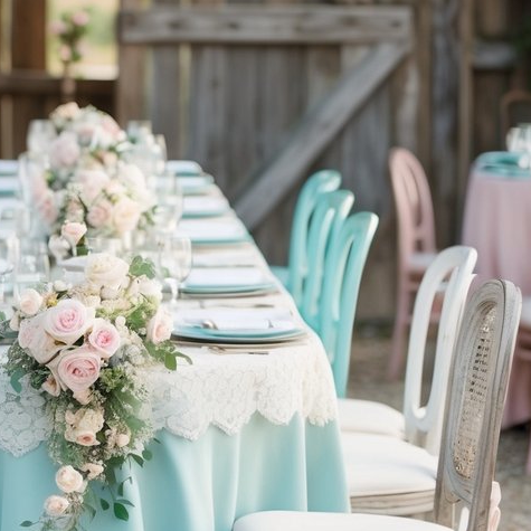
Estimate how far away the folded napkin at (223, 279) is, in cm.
402.0
